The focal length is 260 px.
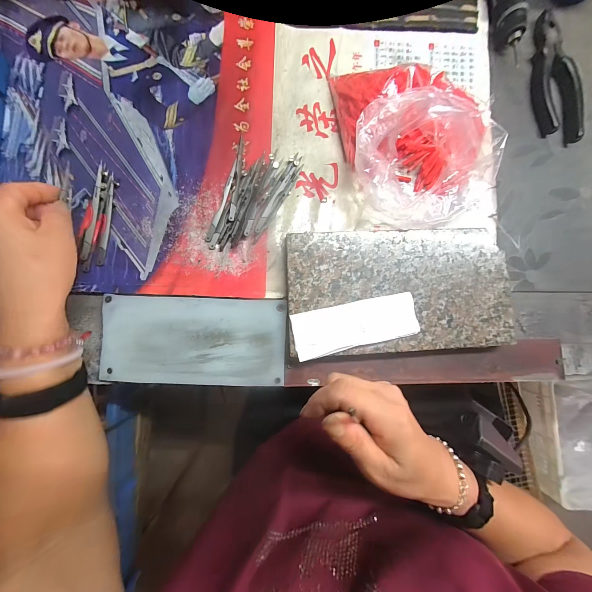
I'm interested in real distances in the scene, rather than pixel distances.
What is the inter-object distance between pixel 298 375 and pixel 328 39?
1.372ft

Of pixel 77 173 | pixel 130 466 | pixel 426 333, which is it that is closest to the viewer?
pixel 426 333

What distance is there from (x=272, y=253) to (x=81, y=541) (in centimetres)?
31.2

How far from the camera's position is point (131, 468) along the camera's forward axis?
430 mm

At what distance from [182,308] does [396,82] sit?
33.6 cm

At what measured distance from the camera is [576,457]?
29.05 inches

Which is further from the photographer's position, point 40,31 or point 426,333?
point 40,31

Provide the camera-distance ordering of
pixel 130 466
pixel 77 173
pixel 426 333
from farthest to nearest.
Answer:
pixel 130 466 > pixel 77 173 > pixel 426 333

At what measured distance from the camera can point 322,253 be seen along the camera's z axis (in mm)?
277

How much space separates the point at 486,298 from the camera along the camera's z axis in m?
0.277

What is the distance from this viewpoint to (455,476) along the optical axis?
21.4cm

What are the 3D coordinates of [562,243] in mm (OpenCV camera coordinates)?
(324, -64, 311)

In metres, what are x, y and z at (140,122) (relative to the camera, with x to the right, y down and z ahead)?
(-0.187, -0.208, 0.306)

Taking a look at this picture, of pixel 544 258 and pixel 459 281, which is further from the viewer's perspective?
pixel 544 258

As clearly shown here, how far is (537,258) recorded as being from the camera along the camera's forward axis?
1.012ft

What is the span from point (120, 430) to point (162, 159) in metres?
0.401

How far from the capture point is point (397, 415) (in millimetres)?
177

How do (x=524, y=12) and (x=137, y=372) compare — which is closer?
(x=137, y=372)

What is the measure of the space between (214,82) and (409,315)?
362 mm

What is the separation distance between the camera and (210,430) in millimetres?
833

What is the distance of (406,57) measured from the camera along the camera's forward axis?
0.328 metres

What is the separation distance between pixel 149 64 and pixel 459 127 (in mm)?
373

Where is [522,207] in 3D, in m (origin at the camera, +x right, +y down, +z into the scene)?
(0.279, -0.108, 0.313)
